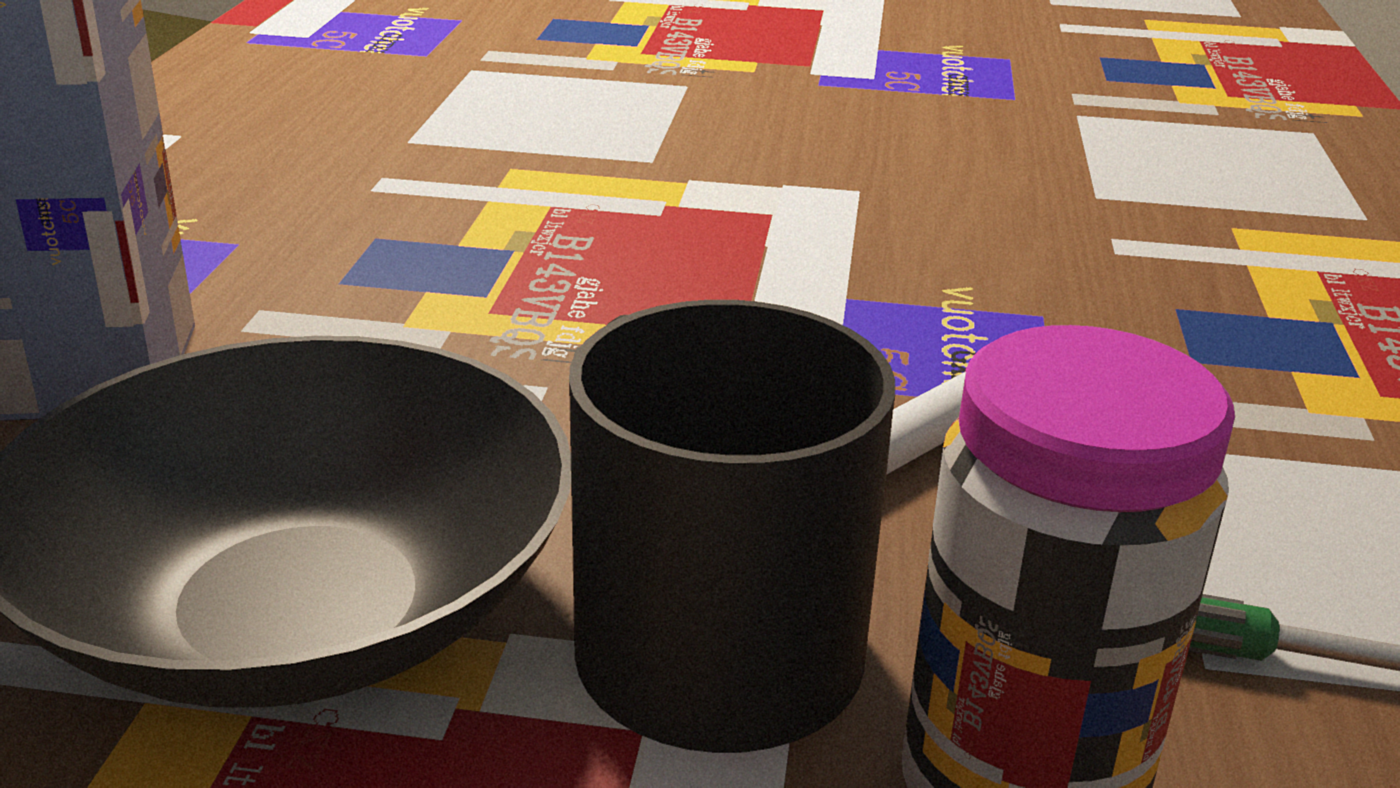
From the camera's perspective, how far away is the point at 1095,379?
310 millimetres

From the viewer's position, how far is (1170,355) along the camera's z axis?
1.050ft

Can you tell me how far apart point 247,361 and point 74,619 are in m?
0.10

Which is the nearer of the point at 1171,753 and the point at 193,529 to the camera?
the point at 1171,753

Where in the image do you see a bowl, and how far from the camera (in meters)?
[276,516], 0.454 meters

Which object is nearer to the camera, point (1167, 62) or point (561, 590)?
point (561, 590)

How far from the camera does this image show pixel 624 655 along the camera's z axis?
373 mm

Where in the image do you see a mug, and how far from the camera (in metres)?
(726, 545), 0.344 metres

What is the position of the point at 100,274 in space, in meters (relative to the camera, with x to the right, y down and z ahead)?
(-0.198, -0.039, 0.481)

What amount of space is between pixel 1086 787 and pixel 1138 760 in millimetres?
14

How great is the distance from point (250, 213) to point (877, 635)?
0.38 meters

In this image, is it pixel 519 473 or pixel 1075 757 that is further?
pixel 519 473

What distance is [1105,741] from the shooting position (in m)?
0.32

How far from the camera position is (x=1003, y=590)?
307mm

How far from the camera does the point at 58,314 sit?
48.7cm

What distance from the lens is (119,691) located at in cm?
39.1

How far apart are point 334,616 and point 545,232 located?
0.907ft

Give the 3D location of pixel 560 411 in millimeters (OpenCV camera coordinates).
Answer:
(-50, 6, 521)

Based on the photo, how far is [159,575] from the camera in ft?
1.40
